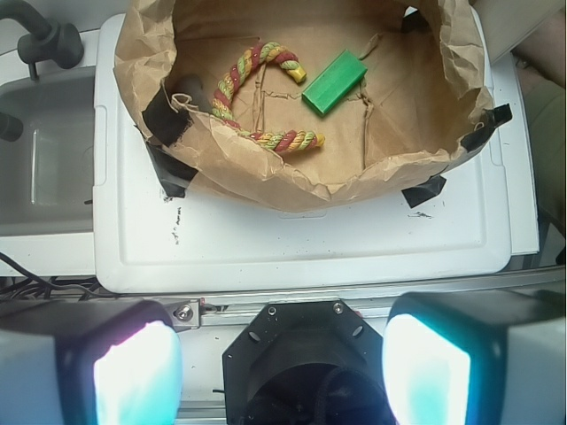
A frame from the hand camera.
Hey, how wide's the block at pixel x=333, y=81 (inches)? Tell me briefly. Measured across, the block at pixel x=333, y=81 comes to 1.2in.
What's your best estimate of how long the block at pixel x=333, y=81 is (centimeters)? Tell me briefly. The longest visible dimension of the block at pixel x=333, y=81 is 6.4cm.
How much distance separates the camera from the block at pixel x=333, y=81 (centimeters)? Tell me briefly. In this image, the depth of the block at pixel x=333, y=81 is roughly 27.1cm.
